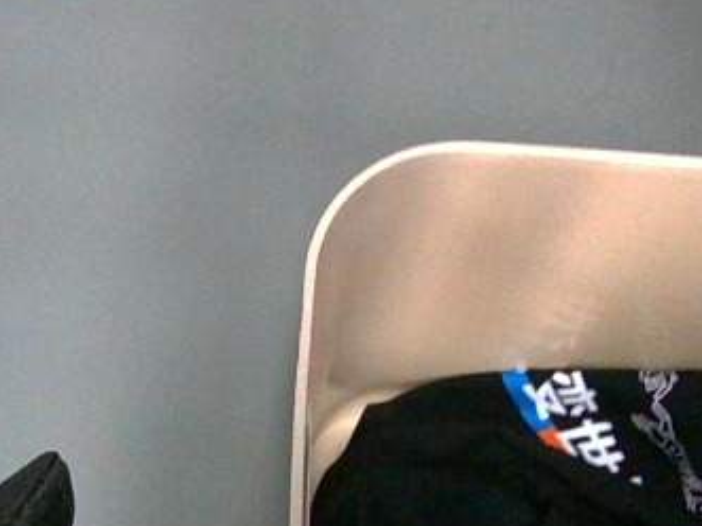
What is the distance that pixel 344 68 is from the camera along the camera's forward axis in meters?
0.589

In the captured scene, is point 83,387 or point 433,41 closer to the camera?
point 83,387

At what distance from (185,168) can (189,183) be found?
0.012m

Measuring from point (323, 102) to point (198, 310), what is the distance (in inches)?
6.76

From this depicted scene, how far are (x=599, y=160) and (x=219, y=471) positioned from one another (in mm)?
266

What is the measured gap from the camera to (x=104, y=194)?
1.725 ft

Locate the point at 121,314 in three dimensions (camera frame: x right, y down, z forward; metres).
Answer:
(-0.133, 0.030, 0.487)

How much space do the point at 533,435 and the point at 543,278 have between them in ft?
0.339

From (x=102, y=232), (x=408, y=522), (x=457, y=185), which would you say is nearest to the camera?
(x=457, y=185)

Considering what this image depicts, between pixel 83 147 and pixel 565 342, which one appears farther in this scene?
pixel 83 147

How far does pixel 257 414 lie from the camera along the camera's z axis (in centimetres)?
46.5

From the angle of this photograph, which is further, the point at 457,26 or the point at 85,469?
the point at 457,26

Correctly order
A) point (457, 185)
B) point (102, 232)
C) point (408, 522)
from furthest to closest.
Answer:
point (102, 232) > point (408, 522) > point (457, 185)

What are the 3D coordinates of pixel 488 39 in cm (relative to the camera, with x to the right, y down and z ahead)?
(9.7, -15.7, 61.3)

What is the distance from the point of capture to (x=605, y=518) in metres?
0.403

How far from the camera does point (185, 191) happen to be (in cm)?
53.1

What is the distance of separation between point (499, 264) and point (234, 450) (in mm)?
192

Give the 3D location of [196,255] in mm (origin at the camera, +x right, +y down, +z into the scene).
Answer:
(-93, -4, 510)

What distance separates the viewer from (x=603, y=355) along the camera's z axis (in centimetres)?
43.6

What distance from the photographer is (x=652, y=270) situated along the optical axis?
1.164 feet

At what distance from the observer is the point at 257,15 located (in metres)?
0.605

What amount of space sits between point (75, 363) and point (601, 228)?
29.8cm

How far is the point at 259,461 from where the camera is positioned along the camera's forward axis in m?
0.452
